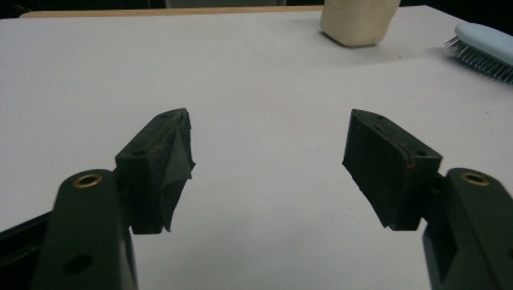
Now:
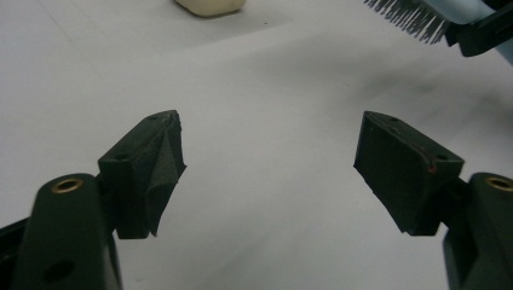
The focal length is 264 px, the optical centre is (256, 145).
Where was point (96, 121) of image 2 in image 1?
[289, 105]
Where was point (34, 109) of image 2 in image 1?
[248, 91]
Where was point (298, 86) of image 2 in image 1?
[439, 107]
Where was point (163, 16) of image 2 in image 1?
[316, 43]
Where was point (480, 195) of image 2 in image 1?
on the gripper
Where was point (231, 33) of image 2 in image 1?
[372, 61]
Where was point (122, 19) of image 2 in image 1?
[287, 42]
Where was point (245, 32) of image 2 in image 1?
[383, 61]
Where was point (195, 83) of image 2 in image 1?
[353, 92]
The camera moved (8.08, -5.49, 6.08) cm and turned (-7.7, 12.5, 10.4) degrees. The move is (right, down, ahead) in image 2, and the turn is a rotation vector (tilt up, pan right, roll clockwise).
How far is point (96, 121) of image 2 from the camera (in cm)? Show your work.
In image 1: (289, 105)
Lens distortion: small
Without the rotation = (289, 105) rotated by (7.7, -12.5, -10.4) degrees = (220, 68)
Shift in x = 220 - 96 = 124 px
Pixels from centre = 220 - 256 = -36 px
Depth = (focal length × move right - pixels from centre × move ahead) / shift = (264 × 8.08 - (-36) × 6.08) / 124 = (2133.12 - (-218.88)) / 124 = 2352 / 124 = 19.0 cm
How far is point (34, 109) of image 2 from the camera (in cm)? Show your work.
In image 1: (248, 91)
Lens distortion: small
Without the rotation = (248, 91) rotated by (7.7, -12.5, -10.4) degrees = (174, 58)
Shift in x = 174 - 34 = 140 px
Pixels from centre = 174 - 256 = -82 px
Depth = (focal length × move right - pixels from centre × move ahead) / shift = (264 × 8.08 - (-82) × 6.08) / 140 = (2133.12 - (-498.56)) / 140 = 2631.68 / 140 = 18.8 cm
